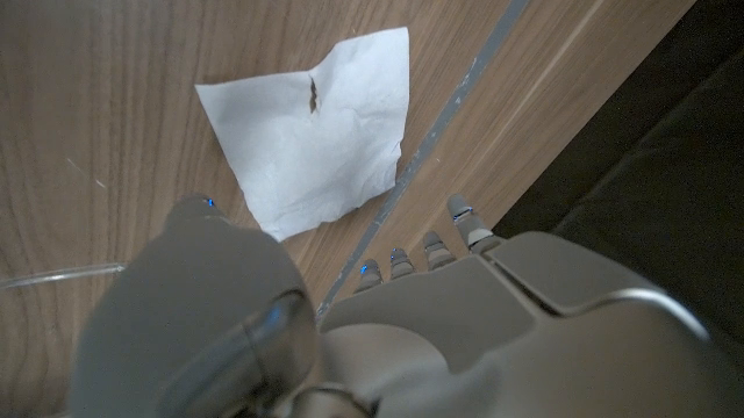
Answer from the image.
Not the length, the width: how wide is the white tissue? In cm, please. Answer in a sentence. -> It's about 15 centimetres across.
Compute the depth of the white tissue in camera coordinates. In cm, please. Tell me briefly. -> Roughly 22 centimetres from the viewpoint.
